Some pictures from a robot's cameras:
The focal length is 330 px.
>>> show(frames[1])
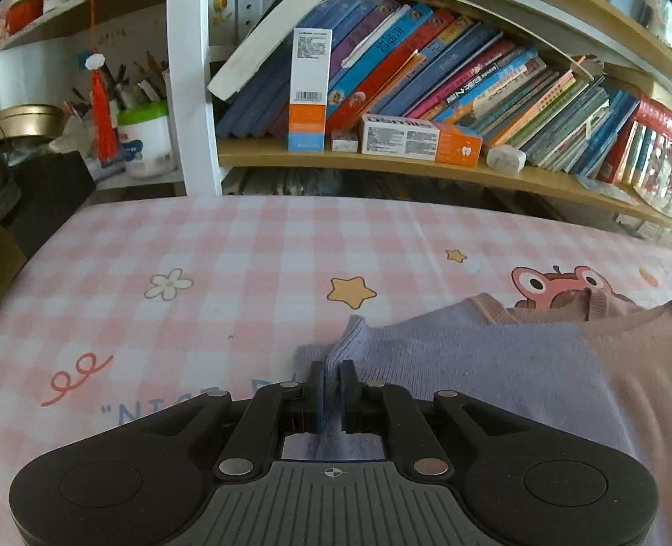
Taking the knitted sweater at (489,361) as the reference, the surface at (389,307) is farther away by 2.1 in.
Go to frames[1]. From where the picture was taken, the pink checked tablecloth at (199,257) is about 10.0 in away.
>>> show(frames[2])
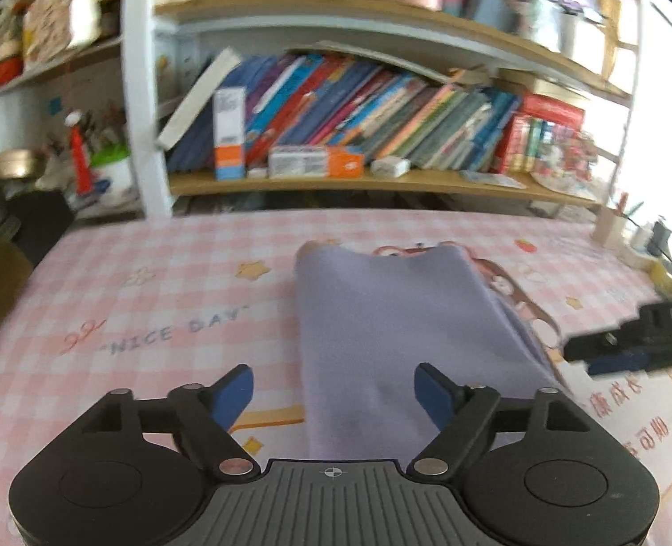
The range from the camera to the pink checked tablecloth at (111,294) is 11.9 in.
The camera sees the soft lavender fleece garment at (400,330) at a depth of 8.9 in.
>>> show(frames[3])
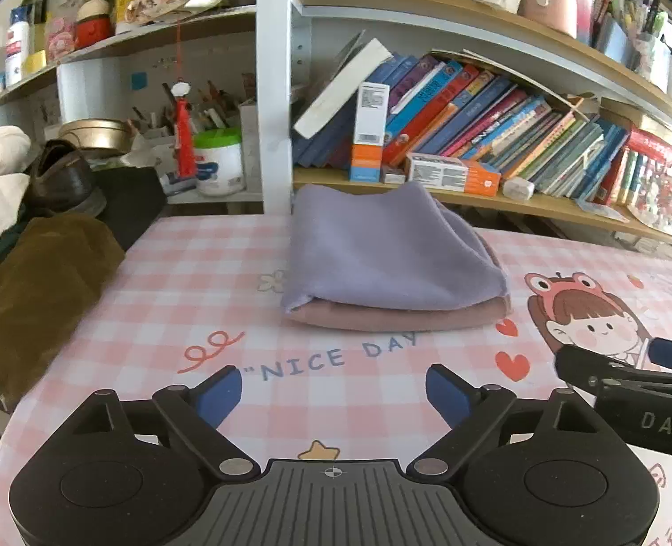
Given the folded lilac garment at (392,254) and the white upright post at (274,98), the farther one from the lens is the white upright post.
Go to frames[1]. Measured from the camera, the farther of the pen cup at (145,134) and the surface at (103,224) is the pen cup at (145,134).
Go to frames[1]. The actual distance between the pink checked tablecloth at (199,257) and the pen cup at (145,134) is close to 9.1 in.
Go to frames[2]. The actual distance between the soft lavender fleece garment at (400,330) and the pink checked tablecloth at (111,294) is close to 11.8 in.
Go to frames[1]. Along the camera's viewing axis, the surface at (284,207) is 12.8 in out.
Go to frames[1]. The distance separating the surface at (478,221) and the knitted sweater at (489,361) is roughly 8.0 in.
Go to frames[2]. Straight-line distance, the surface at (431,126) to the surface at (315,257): 15.1 in.
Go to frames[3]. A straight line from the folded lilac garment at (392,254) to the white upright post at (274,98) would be 9.5 in long.
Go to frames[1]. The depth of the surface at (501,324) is 7.5 in.
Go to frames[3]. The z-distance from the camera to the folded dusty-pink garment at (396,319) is 10.0 in.
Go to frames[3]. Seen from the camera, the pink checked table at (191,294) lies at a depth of 11.6 in.
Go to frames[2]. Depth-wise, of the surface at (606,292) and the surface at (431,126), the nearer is the surface at (606,292).
